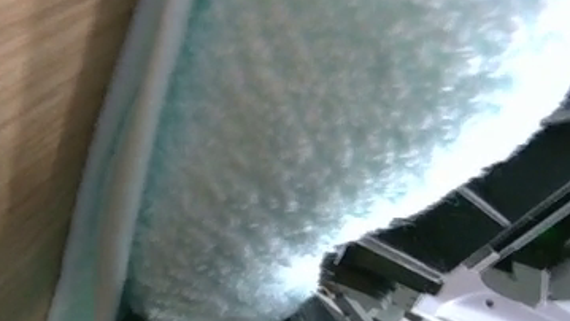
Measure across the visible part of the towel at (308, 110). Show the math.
Actual size: about 5.8 cm
Edges: (135, 17), (452, 188)
Size in the image = sqrt((452 - 135)^2 + (188 - 17)^2) = 360 px
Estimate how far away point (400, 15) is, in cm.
8.5
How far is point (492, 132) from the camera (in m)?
0.10
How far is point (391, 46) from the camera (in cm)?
8.8
